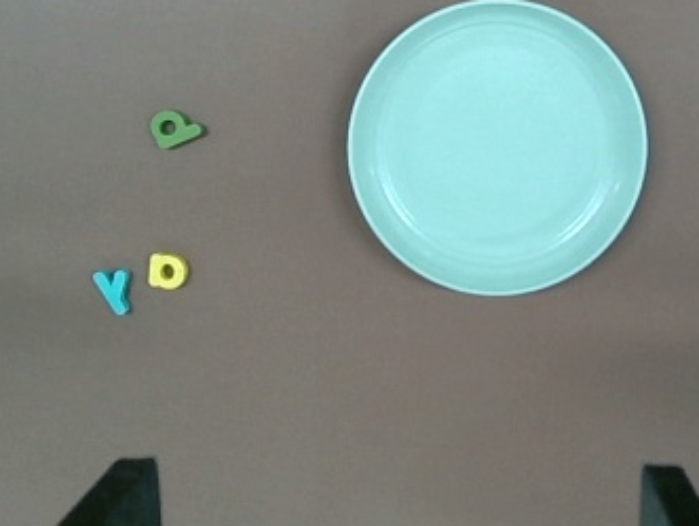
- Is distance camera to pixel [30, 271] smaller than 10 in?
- no
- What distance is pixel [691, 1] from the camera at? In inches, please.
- 19.9 in or so.
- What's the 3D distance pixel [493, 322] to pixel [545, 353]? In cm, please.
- The distance is about 4.5 cm.
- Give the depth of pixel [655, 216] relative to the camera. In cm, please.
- 54.6 cm.
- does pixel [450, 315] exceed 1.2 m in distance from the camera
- no
